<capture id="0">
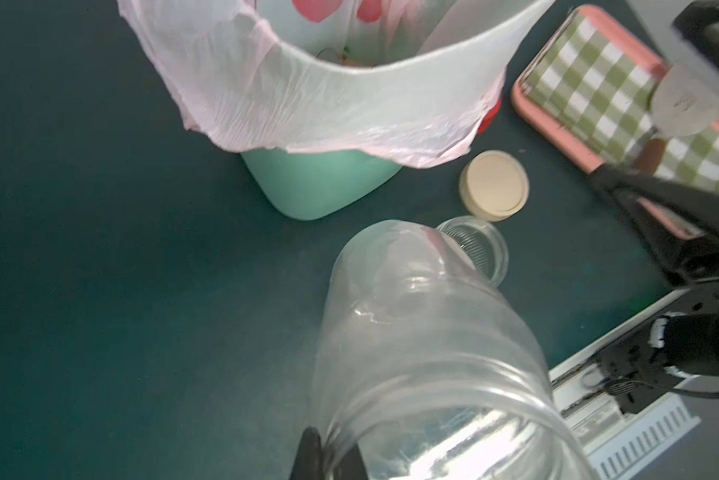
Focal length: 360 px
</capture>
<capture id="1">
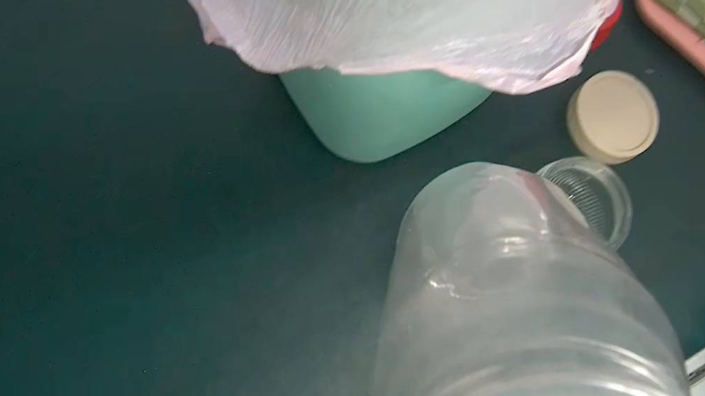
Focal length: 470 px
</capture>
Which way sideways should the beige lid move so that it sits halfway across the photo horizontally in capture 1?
left
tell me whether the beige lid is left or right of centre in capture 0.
right
